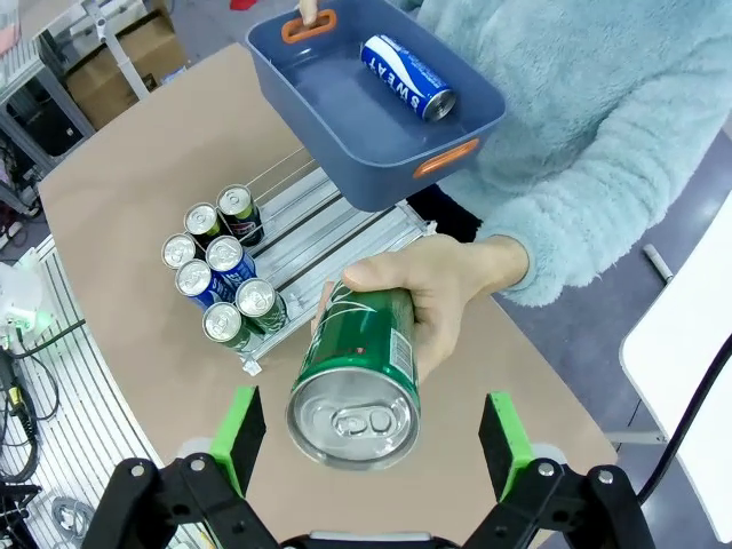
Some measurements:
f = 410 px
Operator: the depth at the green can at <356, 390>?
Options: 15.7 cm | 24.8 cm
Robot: 15.7 cm
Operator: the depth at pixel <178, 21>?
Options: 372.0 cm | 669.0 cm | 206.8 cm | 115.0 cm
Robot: 206.8 cm
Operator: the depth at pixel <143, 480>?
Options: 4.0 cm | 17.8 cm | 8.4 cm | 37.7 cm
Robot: 8.4 cm
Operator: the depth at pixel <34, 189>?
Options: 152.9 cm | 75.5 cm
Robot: 152.9 cm
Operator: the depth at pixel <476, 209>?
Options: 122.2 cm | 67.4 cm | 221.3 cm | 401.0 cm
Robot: 67.4 cm
